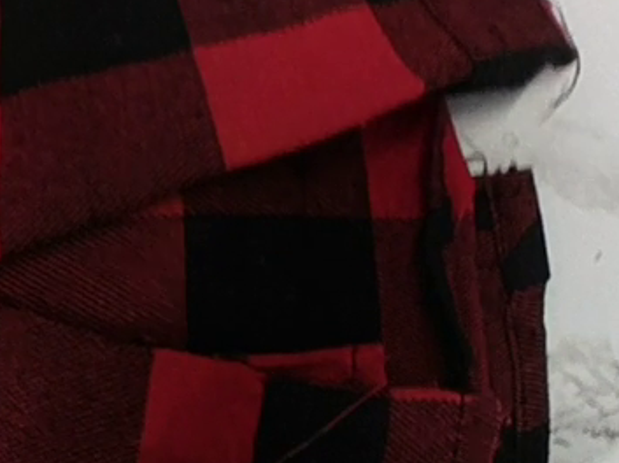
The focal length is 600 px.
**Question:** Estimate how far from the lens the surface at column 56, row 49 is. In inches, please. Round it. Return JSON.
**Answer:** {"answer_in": 4}

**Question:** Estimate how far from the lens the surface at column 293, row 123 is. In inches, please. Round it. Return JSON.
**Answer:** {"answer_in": 4}

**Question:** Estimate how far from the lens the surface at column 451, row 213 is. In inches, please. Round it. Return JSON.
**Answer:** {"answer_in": 5}

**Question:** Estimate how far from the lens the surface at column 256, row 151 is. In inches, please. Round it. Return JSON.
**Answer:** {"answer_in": 4}

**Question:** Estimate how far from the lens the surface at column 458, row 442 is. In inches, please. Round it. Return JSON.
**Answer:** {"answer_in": 4}

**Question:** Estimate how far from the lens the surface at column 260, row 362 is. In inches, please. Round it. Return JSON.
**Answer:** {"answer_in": 4}

